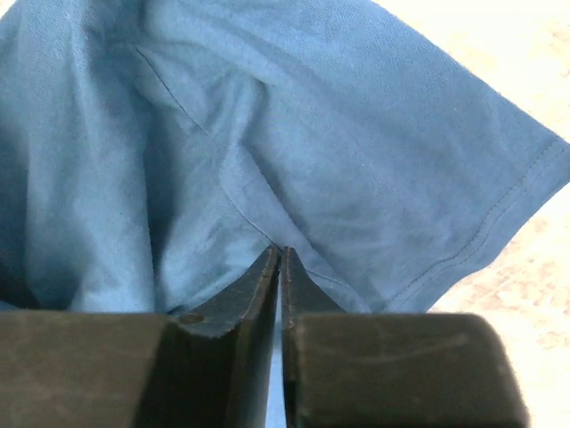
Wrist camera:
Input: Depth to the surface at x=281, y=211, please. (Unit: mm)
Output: Somewhere near 150 millimeters.
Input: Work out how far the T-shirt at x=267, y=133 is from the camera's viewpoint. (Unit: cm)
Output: 14.7 centimeters or so.
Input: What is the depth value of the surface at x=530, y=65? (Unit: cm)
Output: I'd estimate 14.5 centimeters.
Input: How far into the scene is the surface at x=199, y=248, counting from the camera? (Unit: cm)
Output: Roughly 15.1 centimeters.
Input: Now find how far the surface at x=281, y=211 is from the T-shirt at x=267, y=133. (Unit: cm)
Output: It comes to 3.4 centimeters.
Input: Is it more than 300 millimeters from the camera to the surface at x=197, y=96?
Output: Nope.
